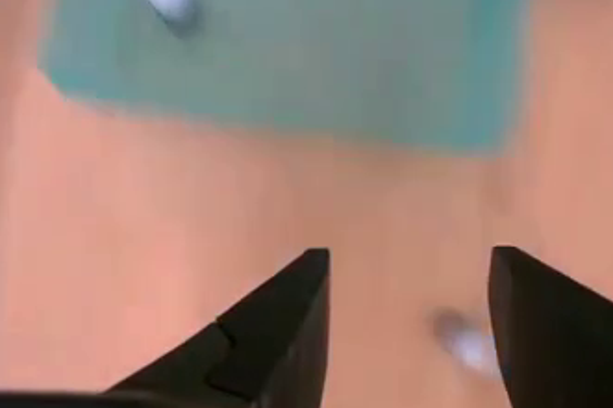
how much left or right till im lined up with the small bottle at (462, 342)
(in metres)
right 0.052 metres
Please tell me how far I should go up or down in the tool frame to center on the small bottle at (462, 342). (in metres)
down 0.132 metres
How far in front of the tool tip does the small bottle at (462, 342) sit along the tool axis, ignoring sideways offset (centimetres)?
16.2 centimetres
